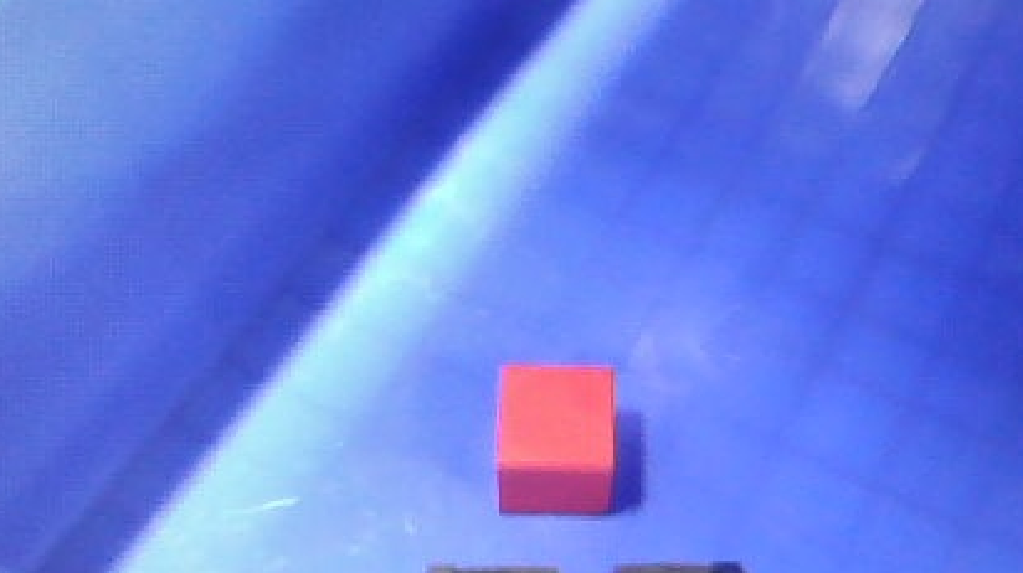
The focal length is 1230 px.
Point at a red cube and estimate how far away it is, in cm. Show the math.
Position in the image: (557, 408)
Edges: (556, 365), (556, 512)
Size in pixels = 512 - 365 = 147 px
Real size ≈ 4.7 cm
Depth = focal length × real size / size in pixels = 1230 × 4.7 / 147 = 39.3 cm
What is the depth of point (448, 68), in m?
0.50
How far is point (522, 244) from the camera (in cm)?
46.2
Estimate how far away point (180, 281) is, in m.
0.39
